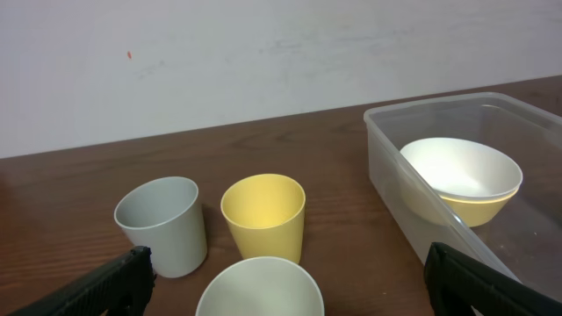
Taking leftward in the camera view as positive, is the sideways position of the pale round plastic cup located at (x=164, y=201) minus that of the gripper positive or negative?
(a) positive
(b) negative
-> a
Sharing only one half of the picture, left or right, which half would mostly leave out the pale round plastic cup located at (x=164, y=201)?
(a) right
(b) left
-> a
